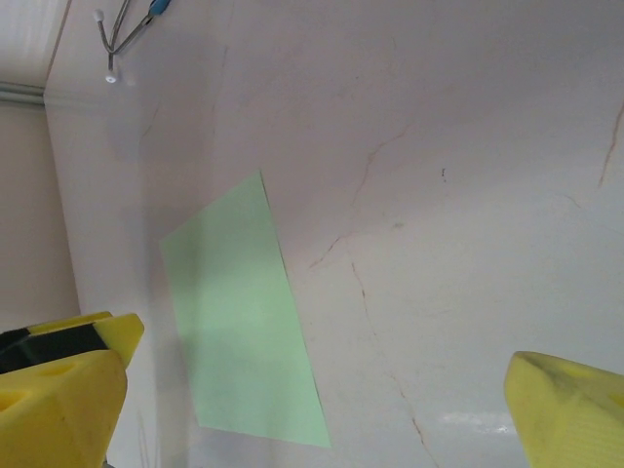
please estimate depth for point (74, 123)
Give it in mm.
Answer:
614 millimeters
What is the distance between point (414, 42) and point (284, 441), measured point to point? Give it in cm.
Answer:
27.7 centimeters
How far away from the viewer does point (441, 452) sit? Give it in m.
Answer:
0.192 meters
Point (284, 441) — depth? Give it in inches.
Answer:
11.3 inches
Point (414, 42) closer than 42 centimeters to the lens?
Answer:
yep
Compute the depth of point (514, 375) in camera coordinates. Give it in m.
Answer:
0.091 meters
